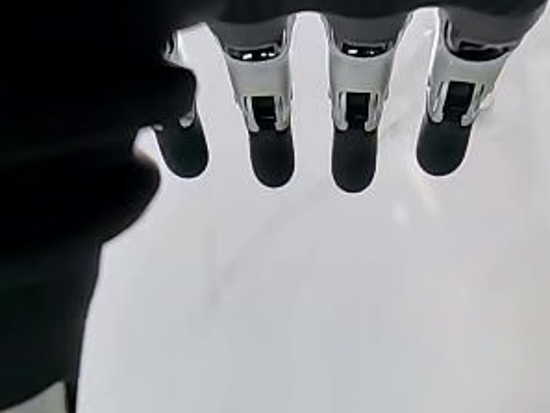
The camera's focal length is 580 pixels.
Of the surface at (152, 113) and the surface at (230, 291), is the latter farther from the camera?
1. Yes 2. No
1
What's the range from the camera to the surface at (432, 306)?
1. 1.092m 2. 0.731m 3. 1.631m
2
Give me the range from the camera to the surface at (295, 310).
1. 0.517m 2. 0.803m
2
